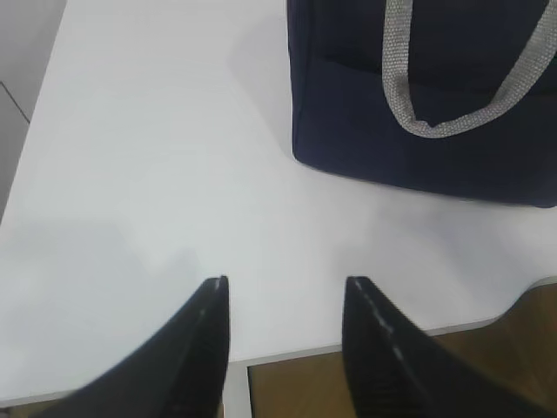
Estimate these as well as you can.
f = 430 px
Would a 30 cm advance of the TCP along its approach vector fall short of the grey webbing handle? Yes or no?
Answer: No.
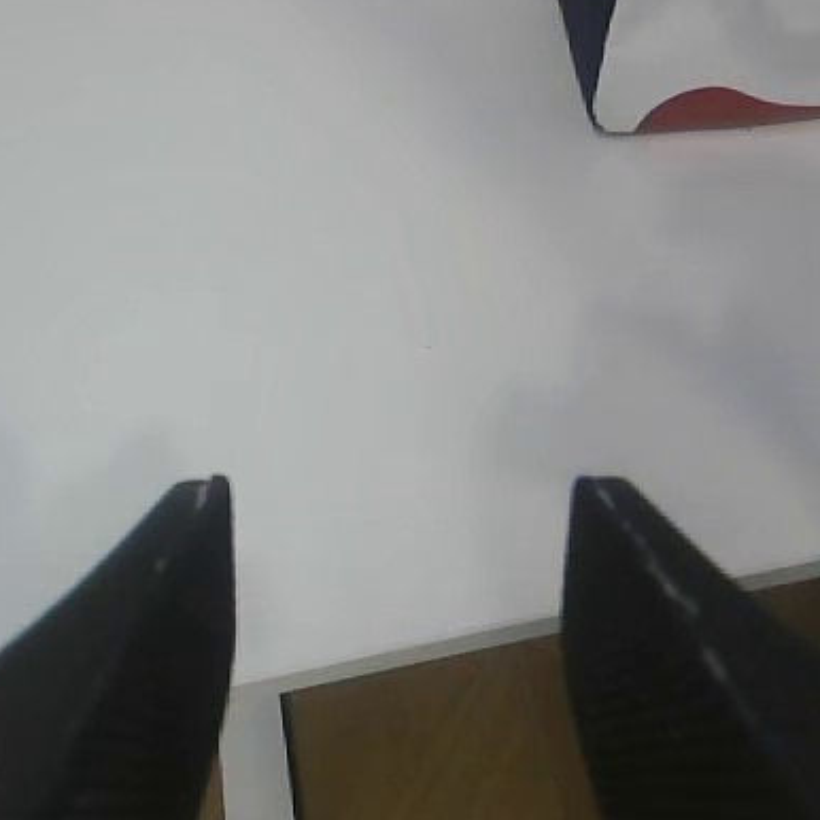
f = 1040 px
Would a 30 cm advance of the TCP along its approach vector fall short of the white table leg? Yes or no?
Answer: No.
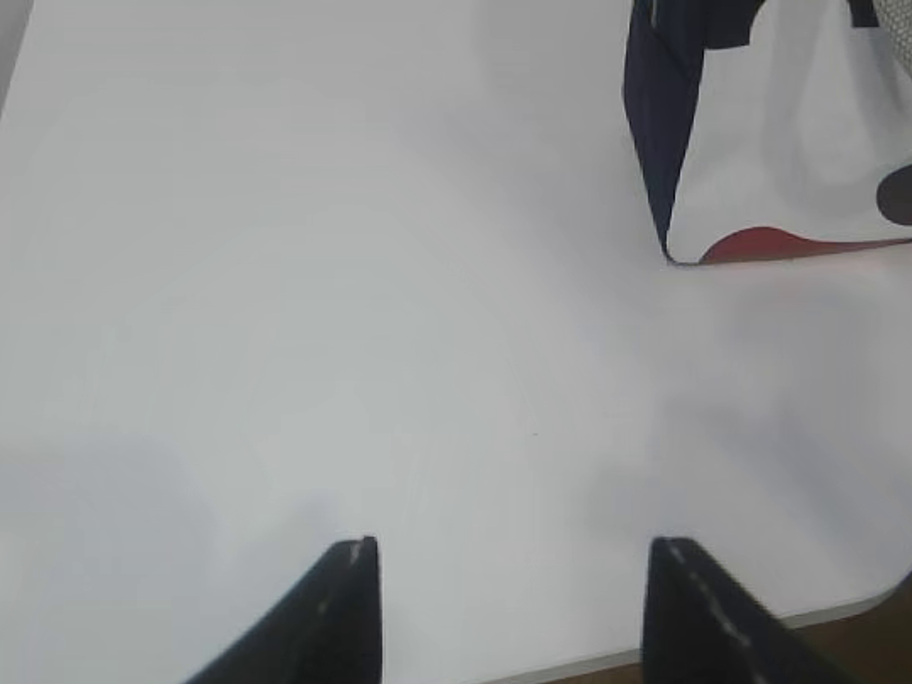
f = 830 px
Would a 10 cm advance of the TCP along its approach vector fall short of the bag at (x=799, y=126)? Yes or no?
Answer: Yes.
